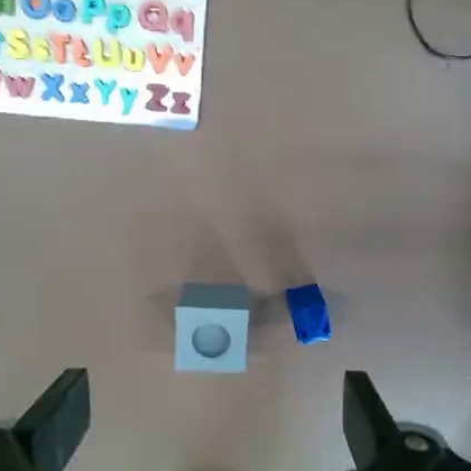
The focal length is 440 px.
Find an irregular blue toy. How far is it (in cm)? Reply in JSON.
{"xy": [305, 302], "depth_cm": 57.2}
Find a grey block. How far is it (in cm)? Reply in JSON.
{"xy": [211, 311], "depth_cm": 53.6}
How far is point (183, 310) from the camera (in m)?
0.536
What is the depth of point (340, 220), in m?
0.583
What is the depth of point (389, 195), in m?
0.574
